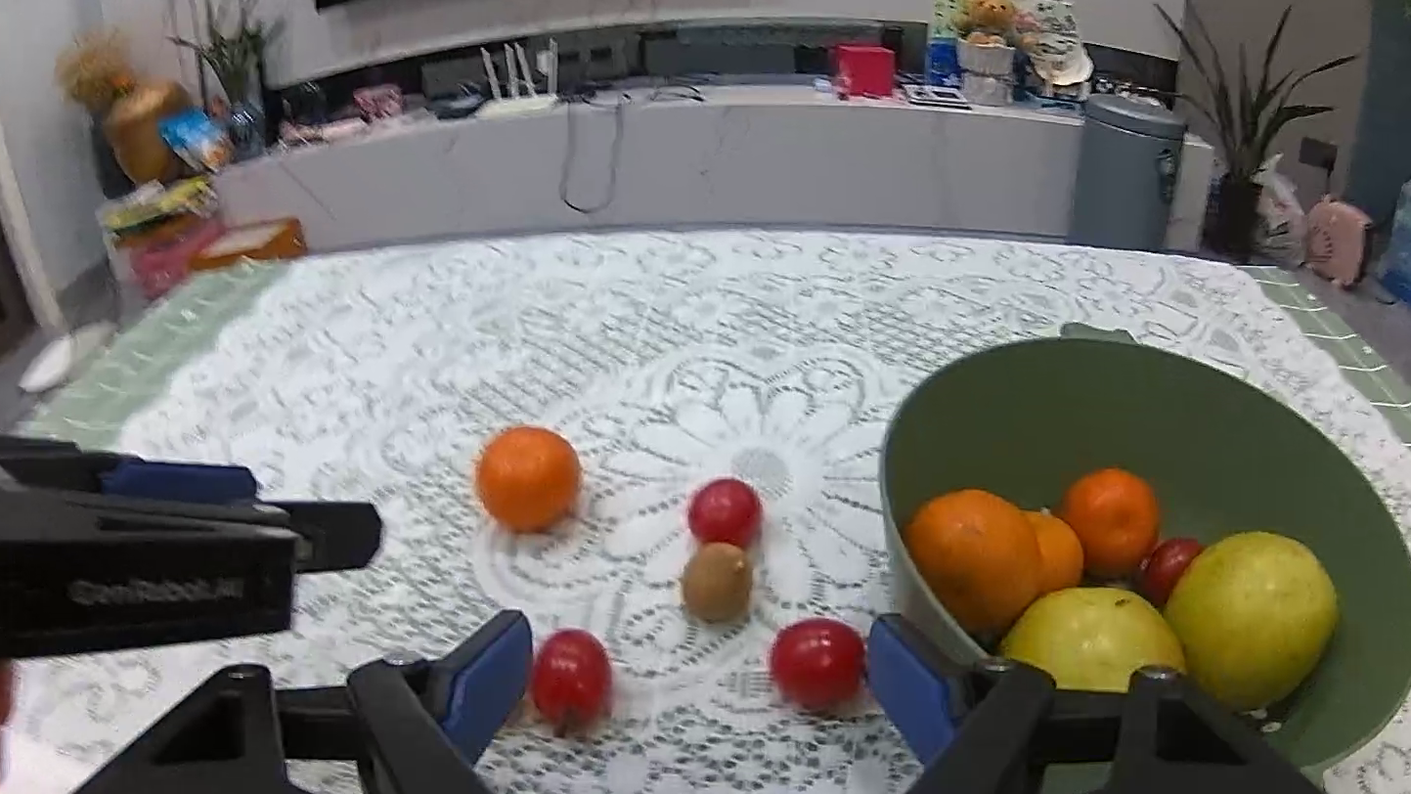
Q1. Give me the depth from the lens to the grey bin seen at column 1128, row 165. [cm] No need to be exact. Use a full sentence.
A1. The grey bin seen at column 1128, row 165 sits 131 centimetres from the camera.

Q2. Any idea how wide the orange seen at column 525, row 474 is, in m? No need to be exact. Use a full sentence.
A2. The orange seen at column 525, row 474 is roughly 0.05 metres across.

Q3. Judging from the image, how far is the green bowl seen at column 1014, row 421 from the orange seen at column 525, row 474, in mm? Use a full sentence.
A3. The vector from the green bowl seen at column 1014, row 421 to the orange seen at column 525, row 474 has a length of 200 millimetres.

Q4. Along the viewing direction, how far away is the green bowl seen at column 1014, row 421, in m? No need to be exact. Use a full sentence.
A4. The estimated depth of the green bowl seen at column 1014, row 421 from the camera is 0.27 metres.

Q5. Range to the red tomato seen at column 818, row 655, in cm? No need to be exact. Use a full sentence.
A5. From the lens, the red tomato seen at column 818, row 655 is about 23 centimetres away.

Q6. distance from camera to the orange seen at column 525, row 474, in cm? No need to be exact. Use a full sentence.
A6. In camera coordinates, the orange seen at column 525, row 474 has a depth of 30 centimetres.

